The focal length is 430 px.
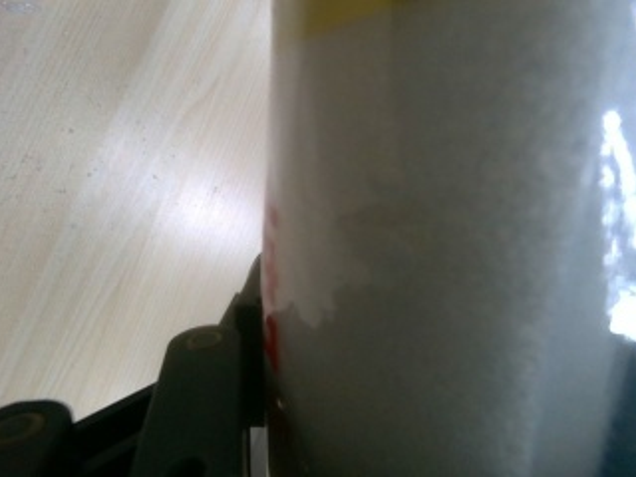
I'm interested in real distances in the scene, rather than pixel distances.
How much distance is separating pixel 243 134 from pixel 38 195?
195 millimetres

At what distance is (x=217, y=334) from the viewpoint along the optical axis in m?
0.080

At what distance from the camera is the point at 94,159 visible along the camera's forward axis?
7.98 inches

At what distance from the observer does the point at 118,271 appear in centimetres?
25.2

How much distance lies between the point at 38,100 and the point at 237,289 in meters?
0.339

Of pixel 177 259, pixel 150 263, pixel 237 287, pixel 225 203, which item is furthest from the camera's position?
pixel 237 287

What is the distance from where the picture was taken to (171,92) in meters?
0.242

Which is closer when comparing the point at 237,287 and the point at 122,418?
the point at 122,418

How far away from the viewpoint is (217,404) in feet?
0.201

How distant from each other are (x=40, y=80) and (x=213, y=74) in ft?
0.422

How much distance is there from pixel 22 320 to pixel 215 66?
17.7cm

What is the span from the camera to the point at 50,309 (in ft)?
0.691

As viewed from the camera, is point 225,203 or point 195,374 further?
point 225,203

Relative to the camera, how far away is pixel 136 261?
0.267 meters

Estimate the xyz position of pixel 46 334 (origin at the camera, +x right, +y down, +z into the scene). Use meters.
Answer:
(-0.129, 0.046, 0.214)

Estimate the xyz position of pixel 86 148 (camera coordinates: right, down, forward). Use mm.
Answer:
(-101, -40, 196)

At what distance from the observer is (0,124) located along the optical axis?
0.507 feet

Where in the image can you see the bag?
(483,247)
